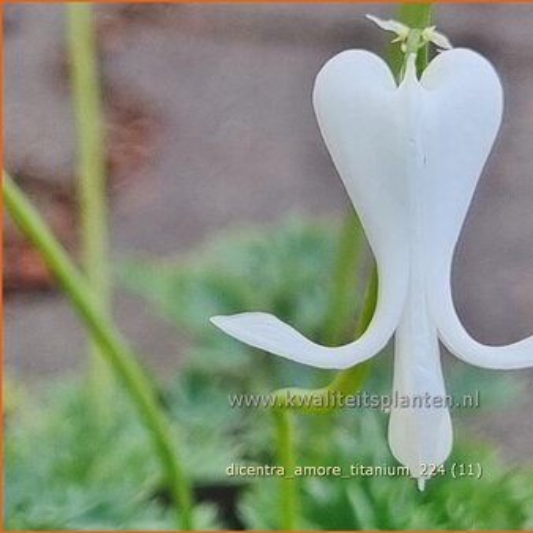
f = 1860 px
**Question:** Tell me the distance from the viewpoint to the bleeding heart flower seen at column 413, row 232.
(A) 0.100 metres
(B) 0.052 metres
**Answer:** (A)

